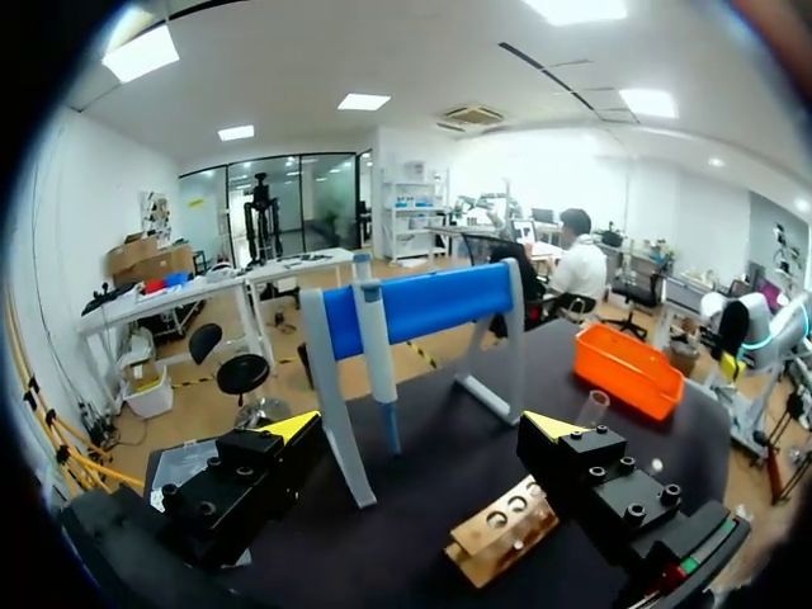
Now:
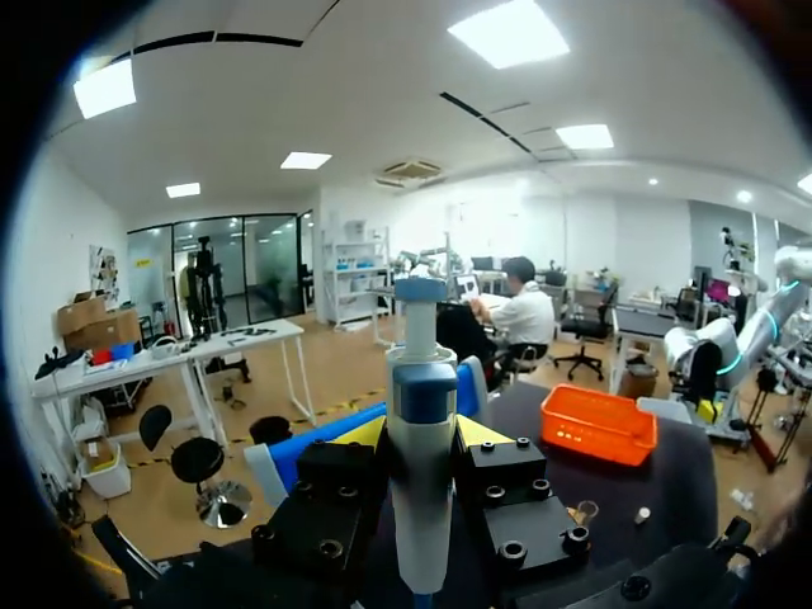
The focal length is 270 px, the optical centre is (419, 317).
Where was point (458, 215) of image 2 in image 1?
[520, 164]
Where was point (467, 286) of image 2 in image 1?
[523, 231]
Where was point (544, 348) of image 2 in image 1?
[593, 303]
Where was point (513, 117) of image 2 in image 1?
[575, 73]
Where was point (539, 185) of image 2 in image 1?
[603, 145]
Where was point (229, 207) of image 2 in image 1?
[285, 146]
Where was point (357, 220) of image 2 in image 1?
[417, 160]
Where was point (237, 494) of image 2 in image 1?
[277, 410]
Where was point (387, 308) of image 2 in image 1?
[444, 249]
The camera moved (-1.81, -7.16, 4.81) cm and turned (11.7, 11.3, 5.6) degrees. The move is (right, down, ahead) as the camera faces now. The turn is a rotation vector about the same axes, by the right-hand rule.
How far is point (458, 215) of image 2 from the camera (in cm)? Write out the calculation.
In image 1: (520, 164)
Lens distortion: too large to triangulate
Estimated depth ≈ 602.0 cm
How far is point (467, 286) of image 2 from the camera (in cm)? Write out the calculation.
In image 1: (523, 231)
Lens distortion: too large to triangulate
Estimated depth ≈ 241.3 cm
